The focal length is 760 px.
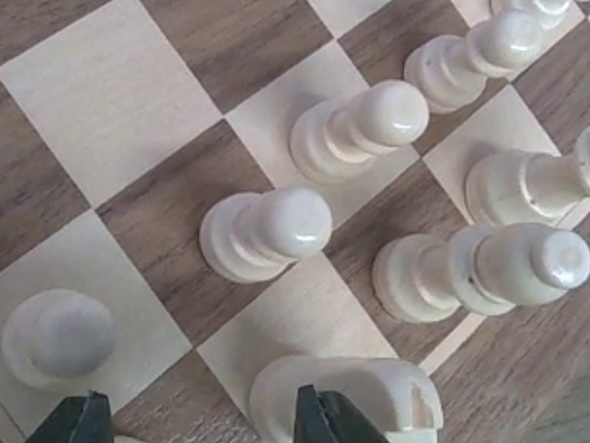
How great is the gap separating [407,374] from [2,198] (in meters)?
0.069

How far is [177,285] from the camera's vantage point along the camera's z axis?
0.434ft

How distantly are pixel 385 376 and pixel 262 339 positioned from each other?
0.035 m

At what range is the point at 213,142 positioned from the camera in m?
0.139

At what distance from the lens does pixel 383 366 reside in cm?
11.0

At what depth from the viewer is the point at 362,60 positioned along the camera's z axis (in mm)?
156

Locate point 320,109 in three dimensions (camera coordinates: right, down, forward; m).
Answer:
(0.004, -0.021, 0.142)

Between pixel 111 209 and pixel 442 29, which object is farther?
pixel 442 29

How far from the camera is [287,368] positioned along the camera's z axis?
13.1 centimetres

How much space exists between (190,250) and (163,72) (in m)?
0.033

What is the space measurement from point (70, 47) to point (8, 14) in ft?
0.040

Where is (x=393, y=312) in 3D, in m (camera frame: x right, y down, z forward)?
(0.018, 0.017, 0.147)

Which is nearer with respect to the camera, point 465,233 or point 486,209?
point 465,233

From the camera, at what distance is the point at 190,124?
13.8 centimetres

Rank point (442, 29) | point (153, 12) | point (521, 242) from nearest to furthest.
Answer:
point (521, 242) → point (153, 12) → point (442, 29)

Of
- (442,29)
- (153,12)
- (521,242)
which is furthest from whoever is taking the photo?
(442,29)

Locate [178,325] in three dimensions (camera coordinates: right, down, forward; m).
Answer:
(-0.020, 0.018, 0.131)

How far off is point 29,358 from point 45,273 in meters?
0.026

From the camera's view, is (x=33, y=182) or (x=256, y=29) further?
(x=256, y=29)

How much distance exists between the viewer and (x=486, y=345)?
158 mm

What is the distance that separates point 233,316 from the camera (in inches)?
5.35

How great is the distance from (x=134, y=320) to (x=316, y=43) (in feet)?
0.215

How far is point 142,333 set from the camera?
0.128m
